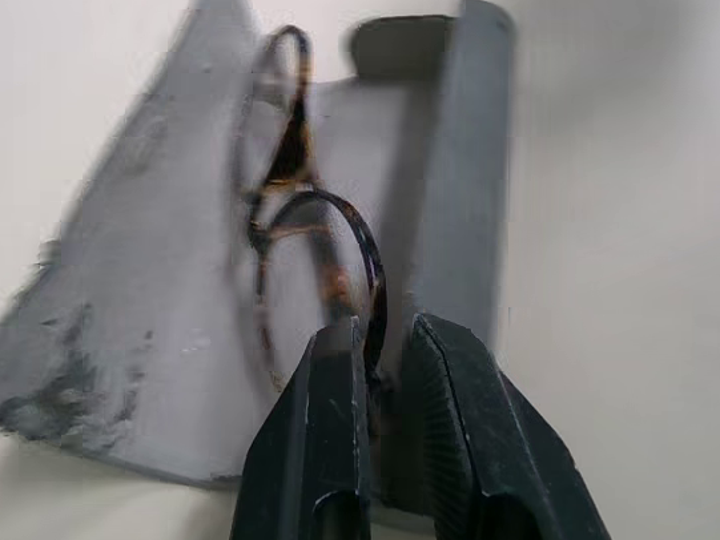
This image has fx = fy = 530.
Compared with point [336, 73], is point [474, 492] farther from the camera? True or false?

False

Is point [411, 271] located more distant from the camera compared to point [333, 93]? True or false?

False

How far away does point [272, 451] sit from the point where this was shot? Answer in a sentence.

I'd say 6.5 centimetres.

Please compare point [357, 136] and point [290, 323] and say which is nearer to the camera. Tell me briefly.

Looks like point [290, 323].

